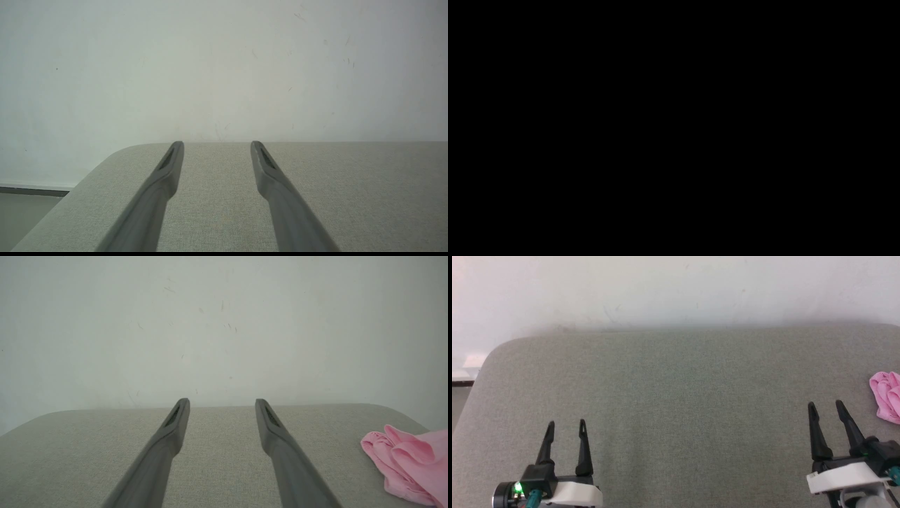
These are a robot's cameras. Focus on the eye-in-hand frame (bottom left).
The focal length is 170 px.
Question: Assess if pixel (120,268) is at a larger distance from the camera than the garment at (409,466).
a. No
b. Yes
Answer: b. Yes

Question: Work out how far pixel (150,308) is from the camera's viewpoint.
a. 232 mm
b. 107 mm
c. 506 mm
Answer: c. 506 mm

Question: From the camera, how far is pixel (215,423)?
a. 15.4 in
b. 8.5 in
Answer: a. 15.4 in

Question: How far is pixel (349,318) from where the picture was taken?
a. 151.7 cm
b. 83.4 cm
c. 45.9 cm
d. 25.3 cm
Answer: c. 45.9 cm

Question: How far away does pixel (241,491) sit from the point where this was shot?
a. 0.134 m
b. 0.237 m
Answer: b. 0.237 m

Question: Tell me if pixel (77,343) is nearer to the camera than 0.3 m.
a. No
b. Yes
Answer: a. No

